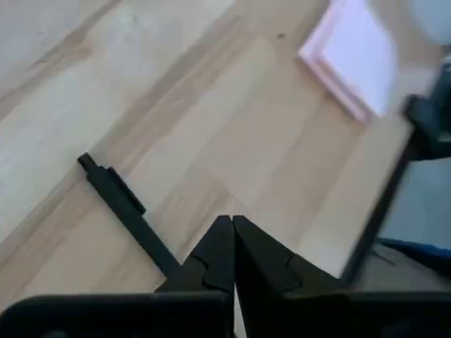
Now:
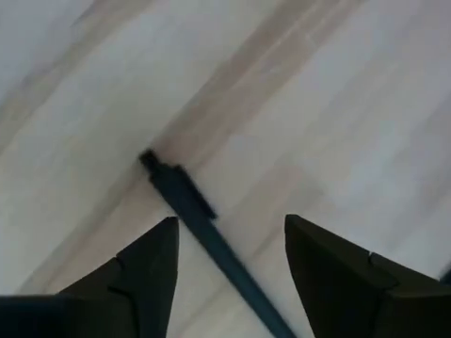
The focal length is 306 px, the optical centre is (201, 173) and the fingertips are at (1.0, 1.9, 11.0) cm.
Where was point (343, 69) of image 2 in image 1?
[227, 103]
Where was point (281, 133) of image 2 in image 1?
[188, 147]
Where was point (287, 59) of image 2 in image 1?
[186, 96]
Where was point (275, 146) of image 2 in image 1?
[185, 156]
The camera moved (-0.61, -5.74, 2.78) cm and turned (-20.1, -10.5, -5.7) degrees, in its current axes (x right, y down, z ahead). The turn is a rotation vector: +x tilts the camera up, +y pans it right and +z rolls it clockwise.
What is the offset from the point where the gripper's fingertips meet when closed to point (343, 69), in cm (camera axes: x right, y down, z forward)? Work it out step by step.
Match in image 1: (227, 103)
Lens distortion: small
Without the rotation = (227, 103) rotated by (20.1, 10.5, 5.7) degrees = (309, -24)
Disparity in y = -24 - 69 = -93 px
Pixels from centre = -24 - 173 = -197 px
Depth = (focal length × move down - pixels from centre × move ahead) / disparity = (306 × (-5.74) - (-197) × 2.78) / (-93) = (-1756.44 - (-547.66)) / (-93) = -1208.78 / (-93) = 13.0 cm
Right of the camera = (x - centre x) × depth / focal length = (343 - 201) × 13.0 / 306 = 6.0 cm
Down from the camera = (y - centre y) × depth / focal length = (69 - 173) × 13.0 / 306 = -4.4 cm
Offset = (right, down, depth) - fingertips = (6.0, -4.4, 13.0) - (1.0, 1.9, 11.0) = (5.0, -6.3, 2.0) cm
Between the fingers? no
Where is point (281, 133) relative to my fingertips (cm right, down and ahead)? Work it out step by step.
Match in image 1: (188, 147)
Lens distortion: small
Without the rotation = (188, 147) rotated by (20.1, 10.5, 5.7) degrees = (255, 31)
Disparity in y = 31 - 133 = -102 px
Pixels from centre = 31 - 173 = -142 px
Depth = (focal length × move down - pixels from centre × move ahead) / disparity = (306 × (-5.74) - (-142) × 2.78) / (-102) = (-1756.44 - (-394.76)) / (-102) = -1361.68 / (-102) = 13.3 cm
Right of the camera = (x - centre x) × depth / focal length = (281 - 201) × 13.3 / 306 = 3.5 cm
Down from the camera = (y - centre y) × depth / focal length = (133 - 173) × 13.3 / 306 = -1.7 cm
Offset = (right, down, depth) - fingertips = (3.5, -1.7, 13.3) - (1.0, 1.9, 11.0) = (2.5, -3.6, 2.3) cm
Between the fingers? no
